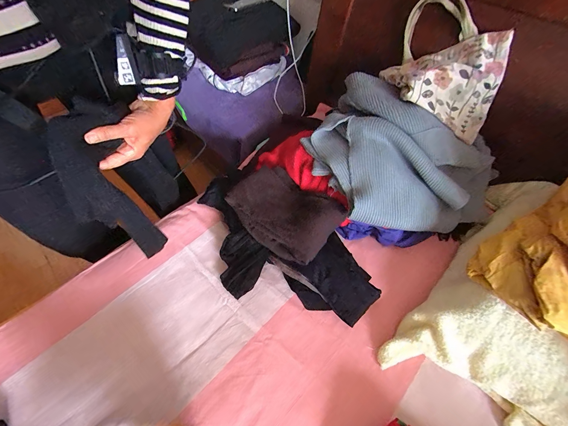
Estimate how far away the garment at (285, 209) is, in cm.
55.2
